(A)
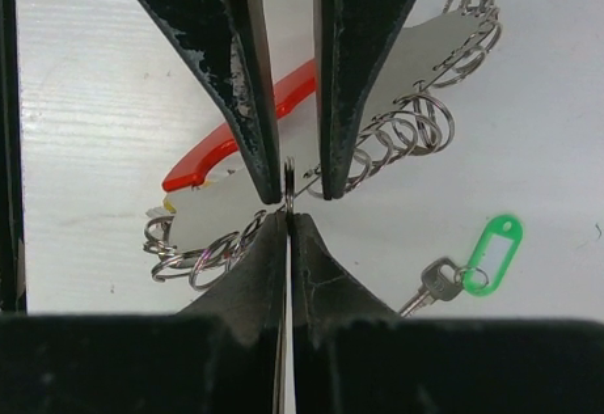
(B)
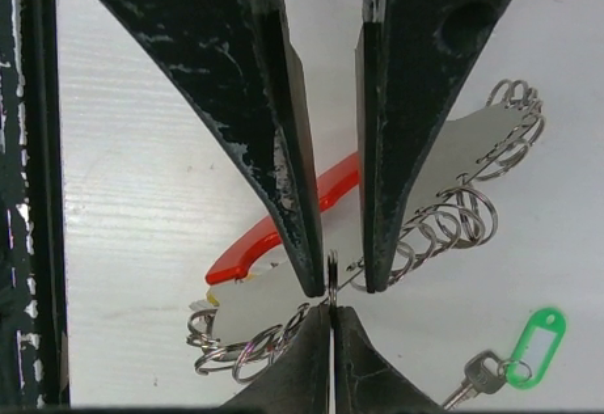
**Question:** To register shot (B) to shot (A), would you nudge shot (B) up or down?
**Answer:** up

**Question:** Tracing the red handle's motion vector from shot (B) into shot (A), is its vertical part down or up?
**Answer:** up

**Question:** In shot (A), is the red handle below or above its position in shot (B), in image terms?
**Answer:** above

